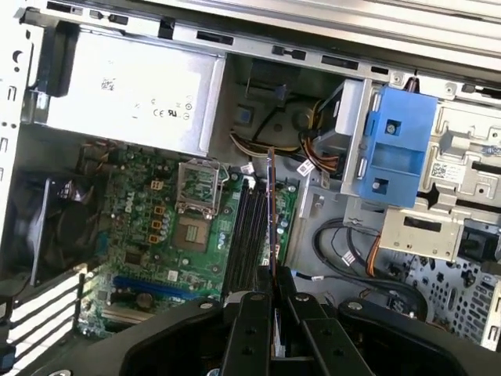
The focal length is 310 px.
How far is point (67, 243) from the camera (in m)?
0.290
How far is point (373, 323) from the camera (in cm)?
9.9
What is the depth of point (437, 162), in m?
0.232
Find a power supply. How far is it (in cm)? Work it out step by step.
Pixel: (134, 89)
Edge pixels: (71, 79), (216, 108)
Apparent size = √((216 - 71)² + (108 - 79)²) = 148 px
Physical size ≈ 11.5 cm
Depth = focal length · physical size / apparent size = 310 · 11.5 / 148 = 24.1 cm
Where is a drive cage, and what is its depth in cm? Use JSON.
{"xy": [352, 133], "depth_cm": 23.2}
